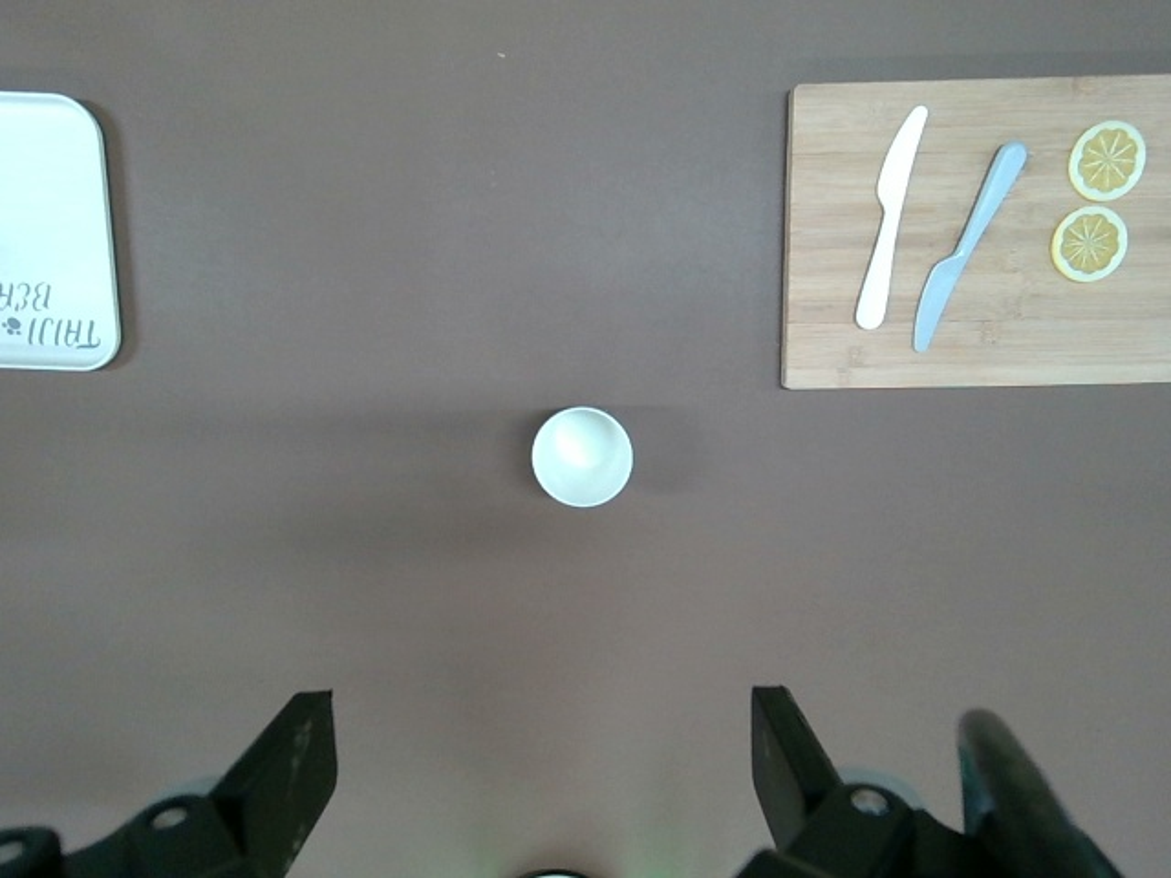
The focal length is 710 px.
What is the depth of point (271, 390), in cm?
60.9
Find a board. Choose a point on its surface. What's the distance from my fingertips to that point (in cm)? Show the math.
Where the fingertips would meet: at (542, 699), depth ~ 16.4 cm
Board: at (824, 238), depth ~ 56.9 cm
Ahead = object depth - fingertip depth = 56.9 - 16.4 = 40.5 cm
Right of the fingertips ~ 20.0 cm
Down from the fingertips ~ -22.4 cm
Straight-line distance = sqrt(ahead**2 + right**2 + down**2) = sqrt(40.5**2 + 20.0**2 + (-22.4)**2) = 50.4 cm
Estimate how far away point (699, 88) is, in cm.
56.0
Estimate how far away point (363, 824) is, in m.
0.686
